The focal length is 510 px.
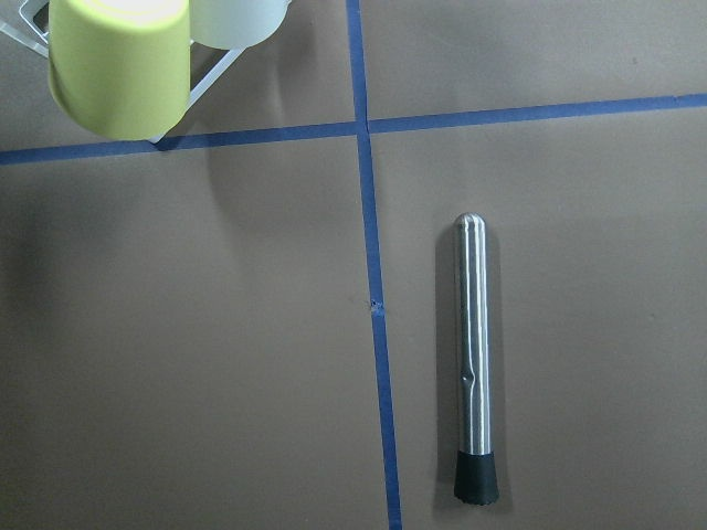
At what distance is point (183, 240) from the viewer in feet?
1.25

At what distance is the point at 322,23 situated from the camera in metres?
0.38

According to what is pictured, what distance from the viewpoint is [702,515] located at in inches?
15.53

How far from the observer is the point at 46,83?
0.37 meters

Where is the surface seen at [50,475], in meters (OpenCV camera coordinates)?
(-0.230, 0.157, 0.387)

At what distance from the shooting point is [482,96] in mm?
379

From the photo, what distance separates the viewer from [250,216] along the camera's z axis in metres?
0.38

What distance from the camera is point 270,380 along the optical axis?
38.6 centimetres

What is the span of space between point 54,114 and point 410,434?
355mm

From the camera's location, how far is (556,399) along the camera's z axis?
389 millimetres

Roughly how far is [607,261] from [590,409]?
0.11 meters

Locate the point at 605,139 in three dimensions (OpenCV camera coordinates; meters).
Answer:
(0.187, -0.095, 0.381)

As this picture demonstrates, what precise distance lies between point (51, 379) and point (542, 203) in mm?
390

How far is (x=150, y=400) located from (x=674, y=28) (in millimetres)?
479

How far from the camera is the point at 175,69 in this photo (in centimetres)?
26.4

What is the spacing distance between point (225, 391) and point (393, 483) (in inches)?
5.71

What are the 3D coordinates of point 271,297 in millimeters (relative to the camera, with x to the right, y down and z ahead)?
(-62, 22, 383)

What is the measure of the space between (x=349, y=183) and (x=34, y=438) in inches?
12.02
